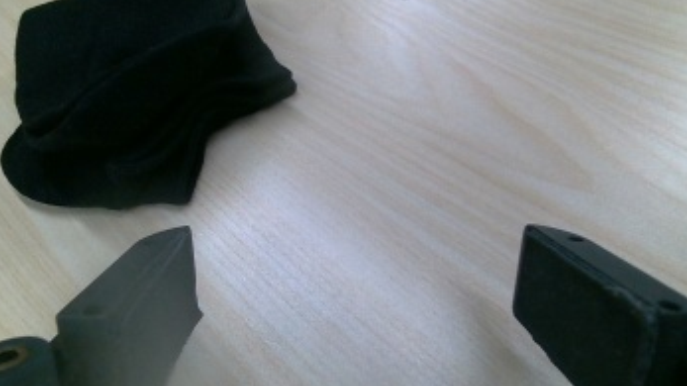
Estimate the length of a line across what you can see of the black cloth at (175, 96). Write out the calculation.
Real span ≈ 8.8 cm
Opposite edges: (16, 96), (284, 96)
Span in the image = 284 - 16 = 268 px
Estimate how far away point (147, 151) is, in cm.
12.9
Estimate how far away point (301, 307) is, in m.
0.12
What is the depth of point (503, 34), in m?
0.17
